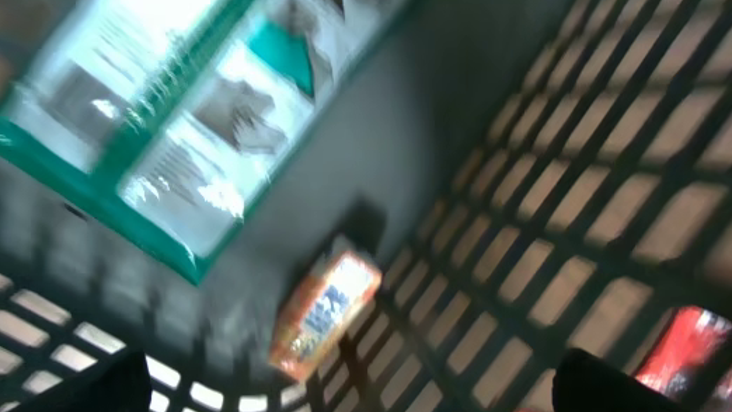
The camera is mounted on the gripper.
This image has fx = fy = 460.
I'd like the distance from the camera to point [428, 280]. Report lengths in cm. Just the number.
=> 23.6
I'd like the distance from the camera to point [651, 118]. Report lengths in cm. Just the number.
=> 17.7
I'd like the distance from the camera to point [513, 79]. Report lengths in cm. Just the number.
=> 28.8
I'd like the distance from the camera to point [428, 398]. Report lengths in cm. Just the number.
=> 18.5
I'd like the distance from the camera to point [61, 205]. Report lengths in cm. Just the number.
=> 25.2
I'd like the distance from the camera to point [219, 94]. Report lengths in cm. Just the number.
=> 25.2
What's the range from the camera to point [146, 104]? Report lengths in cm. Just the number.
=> 24.6
